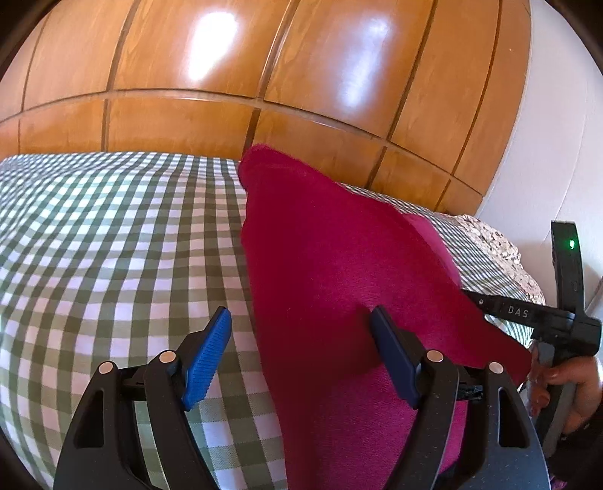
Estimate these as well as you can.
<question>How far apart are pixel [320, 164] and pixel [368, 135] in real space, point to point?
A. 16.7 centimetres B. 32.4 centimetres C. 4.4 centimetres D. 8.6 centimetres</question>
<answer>A. 16.7 centimetres</answer>
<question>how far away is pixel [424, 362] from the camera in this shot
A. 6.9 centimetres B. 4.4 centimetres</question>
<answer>A. 6.9 centimetres</answer>
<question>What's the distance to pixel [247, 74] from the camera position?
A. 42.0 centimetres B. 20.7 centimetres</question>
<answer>A. 42.0 centimetres</answer>
